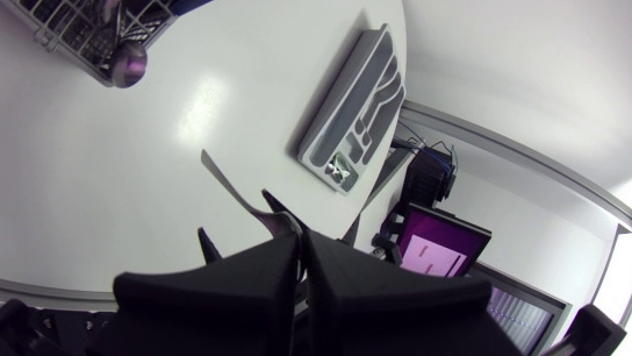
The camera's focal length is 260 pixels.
Compared with the spot at pixel (418, 214), is the spot at pixel (142, 151) farther from the camera? Reply YES or NO.
Answer:
NO
Judge whether the drawer organizer near (356, 107) lies more than 80 cm away from the camera. Reply YES or NO.
Answer:
NO
distance from camera to the spot at pixel (245, 230)?
Answer:
Approximately 47.0 cm
Is it the case that the spot at pixel (451, 234) is closer to the camera than the spot at pixel (128, 258)? Reply YES or NO.
Answer:
NO
Looking at this photo, is the spot at pixel (356, 49) or the spot at pixel (148, 69) farther from where the picture was taken?
Answer:
The spot at pixel (356, 49)
What is the true 3D distance from the drawer organizer near (356, 107) to the spot at pixel (128, 258)?
Answer:
Approximately 50.9 cm
what is distance between the spot at pixel (245, 230) and the spot at pixel (356, 49)
Answer:
Approximately 43.5 cm
What's the 3D distance the spot at pixel (142, 151) to the spot at pixel (418, 214)?
Answer:
Approximately 118.1 cm
